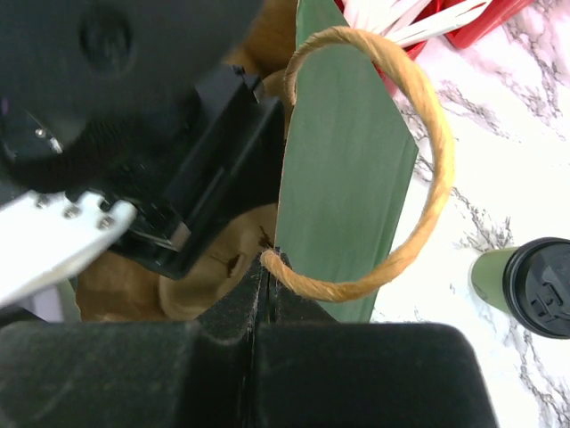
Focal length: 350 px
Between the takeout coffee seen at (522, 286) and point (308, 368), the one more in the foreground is point (308, 368).
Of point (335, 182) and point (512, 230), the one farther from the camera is point (512, 230).
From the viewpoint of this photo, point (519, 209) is 16.6 in away.
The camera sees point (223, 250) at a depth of 10.6 in.
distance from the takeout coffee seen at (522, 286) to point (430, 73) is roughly 11.0 in
